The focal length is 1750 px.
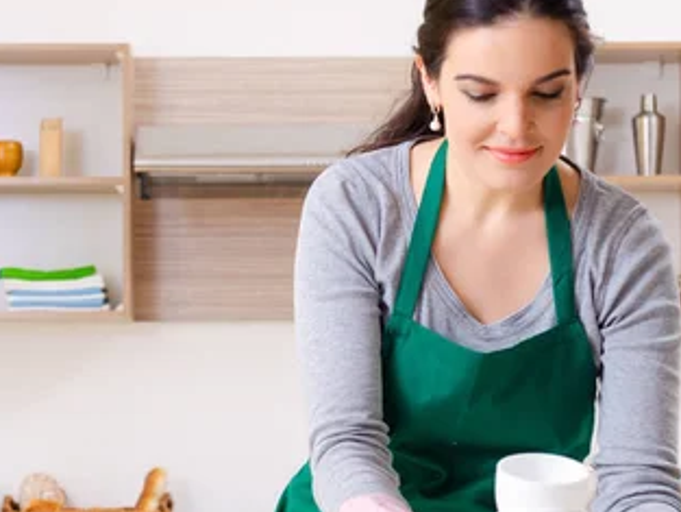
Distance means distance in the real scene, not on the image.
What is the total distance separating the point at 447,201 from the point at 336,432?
1.11 feet

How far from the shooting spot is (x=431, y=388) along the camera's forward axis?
1970 millimetres

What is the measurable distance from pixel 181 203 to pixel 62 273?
1.32 feet

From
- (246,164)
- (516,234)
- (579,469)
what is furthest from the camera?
(246,164)

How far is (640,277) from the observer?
1.96 metres

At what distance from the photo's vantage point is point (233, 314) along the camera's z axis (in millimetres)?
4643

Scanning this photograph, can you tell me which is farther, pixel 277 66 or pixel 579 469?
pixel 277 66

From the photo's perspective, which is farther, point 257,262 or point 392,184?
point 257,262

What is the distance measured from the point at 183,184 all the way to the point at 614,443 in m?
2.85

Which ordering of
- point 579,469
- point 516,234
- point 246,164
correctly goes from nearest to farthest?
point 579,469 → point 516,234 → point 246,164

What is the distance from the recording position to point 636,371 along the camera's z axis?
190cm

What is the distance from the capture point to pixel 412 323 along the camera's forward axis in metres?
1.96

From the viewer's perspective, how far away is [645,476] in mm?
1832

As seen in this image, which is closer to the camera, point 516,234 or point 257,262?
point 516,234

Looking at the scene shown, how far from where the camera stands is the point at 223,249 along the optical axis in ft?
15.3

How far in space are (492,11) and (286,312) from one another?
9.42ft

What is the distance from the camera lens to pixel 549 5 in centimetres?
184

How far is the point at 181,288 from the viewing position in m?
4.65

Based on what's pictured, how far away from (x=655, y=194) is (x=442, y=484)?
2857mm

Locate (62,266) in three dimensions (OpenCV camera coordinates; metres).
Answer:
(-0.75, 0.03, 4.67)

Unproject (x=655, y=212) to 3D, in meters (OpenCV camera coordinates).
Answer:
(0.84, -0.12, 4.72)

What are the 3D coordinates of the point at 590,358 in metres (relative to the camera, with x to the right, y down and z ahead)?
(0.28, 0.12, 1.98)

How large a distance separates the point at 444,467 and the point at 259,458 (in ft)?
8.81
